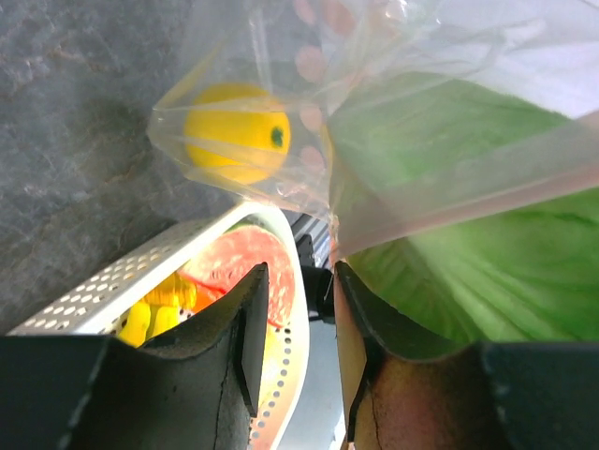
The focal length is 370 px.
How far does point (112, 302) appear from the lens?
18.2cm

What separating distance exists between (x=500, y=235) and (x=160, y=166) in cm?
28.3

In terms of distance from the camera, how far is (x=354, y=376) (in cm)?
8.7

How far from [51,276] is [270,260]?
0.16 m

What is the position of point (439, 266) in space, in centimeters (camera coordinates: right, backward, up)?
(4.2, -11.5, -1.3)

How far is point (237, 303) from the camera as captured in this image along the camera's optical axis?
102 millimetres

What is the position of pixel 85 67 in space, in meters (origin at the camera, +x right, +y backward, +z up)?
(-0.151, -0.250, 0.110)

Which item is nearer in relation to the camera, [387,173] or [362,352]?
[362,352]

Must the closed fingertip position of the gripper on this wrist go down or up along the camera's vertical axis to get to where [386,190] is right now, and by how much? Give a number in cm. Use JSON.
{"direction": "up", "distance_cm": 3.1}

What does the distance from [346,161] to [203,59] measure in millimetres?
275

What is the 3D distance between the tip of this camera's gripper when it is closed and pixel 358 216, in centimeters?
3.3

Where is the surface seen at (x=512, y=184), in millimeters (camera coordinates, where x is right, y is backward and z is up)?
(62, -108, 13)

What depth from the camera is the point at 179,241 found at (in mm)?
262

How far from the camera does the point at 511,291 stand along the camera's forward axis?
10.7 cm

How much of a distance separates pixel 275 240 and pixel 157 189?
0.11 m

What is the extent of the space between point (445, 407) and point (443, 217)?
85mm

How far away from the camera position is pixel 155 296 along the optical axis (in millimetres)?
272

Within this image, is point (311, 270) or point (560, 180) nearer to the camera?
point (560, 180)

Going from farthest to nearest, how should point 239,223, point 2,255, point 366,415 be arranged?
point 239,223 > point 2,255 > point 366,415

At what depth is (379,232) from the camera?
131mm

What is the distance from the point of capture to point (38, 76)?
223mm

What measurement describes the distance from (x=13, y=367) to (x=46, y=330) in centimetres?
19.3

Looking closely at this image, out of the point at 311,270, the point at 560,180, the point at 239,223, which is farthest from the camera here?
the point at 311,270

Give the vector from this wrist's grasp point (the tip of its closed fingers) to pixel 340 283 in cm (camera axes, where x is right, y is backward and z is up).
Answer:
(1.3, 2.7, 0.0)

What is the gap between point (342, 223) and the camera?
0.484 ft

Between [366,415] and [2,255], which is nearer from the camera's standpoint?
[366,415]

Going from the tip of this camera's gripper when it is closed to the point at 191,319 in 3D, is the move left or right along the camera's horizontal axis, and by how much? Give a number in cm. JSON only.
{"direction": "left", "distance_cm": 2.7}
